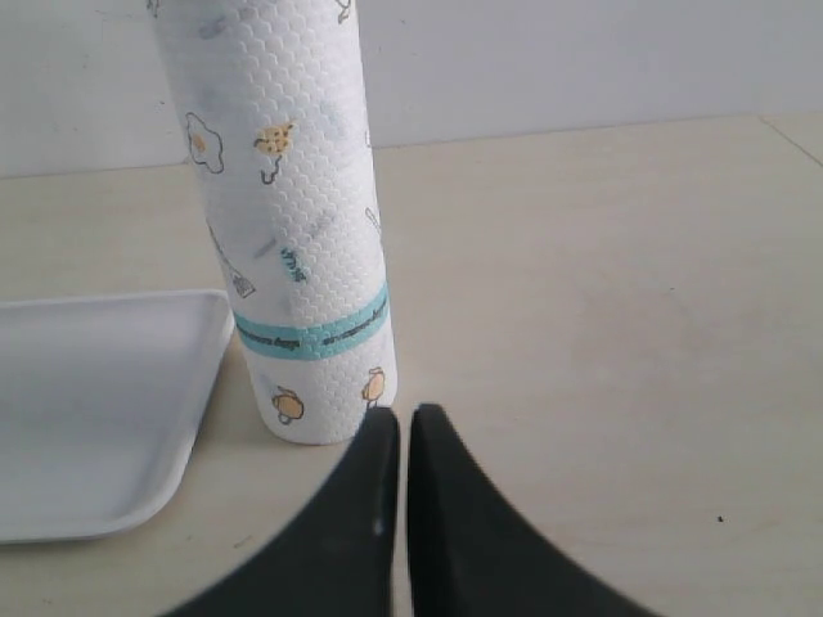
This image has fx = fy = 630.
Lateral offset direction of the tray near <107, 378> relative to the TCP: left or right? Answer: left
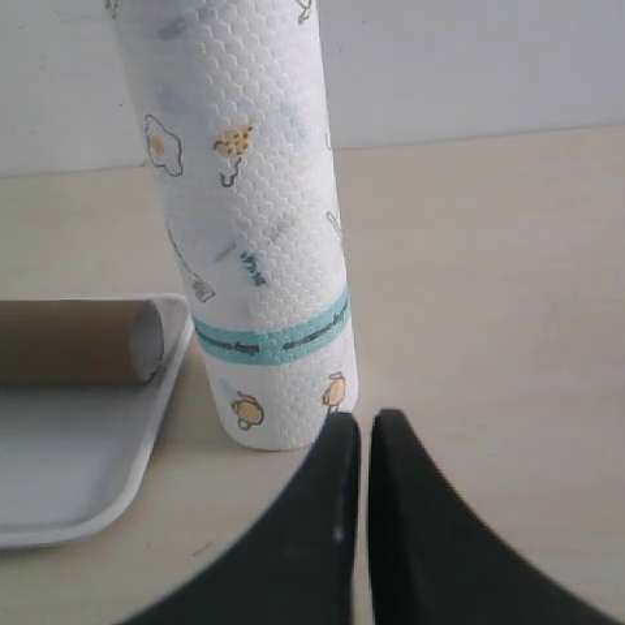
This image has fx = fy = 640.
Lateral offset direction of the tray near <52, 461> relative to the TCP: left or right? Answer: left
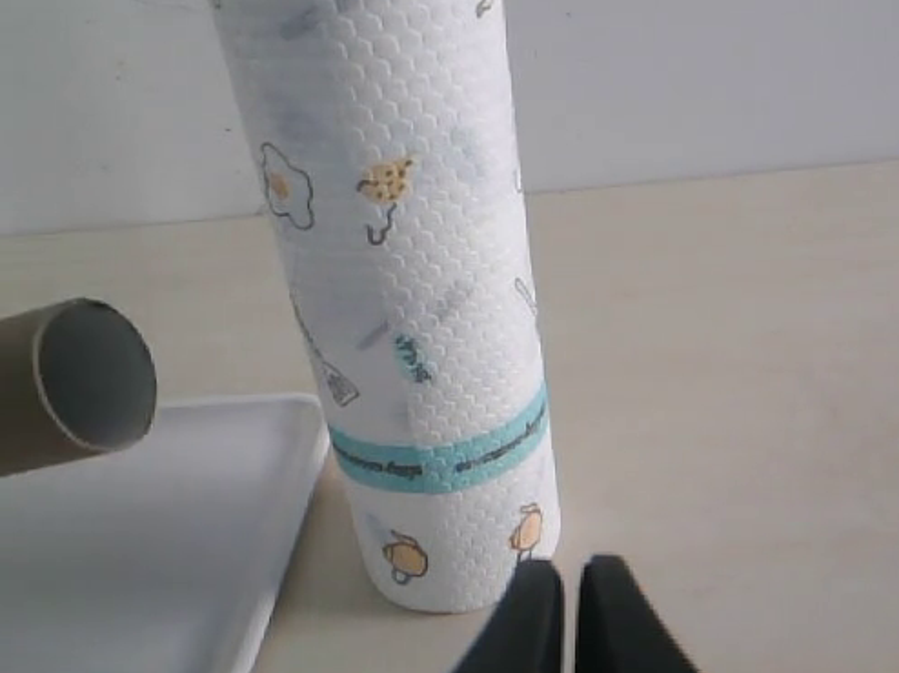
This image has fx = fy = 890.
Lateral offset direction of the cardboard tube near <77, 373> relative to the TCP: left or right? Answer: left
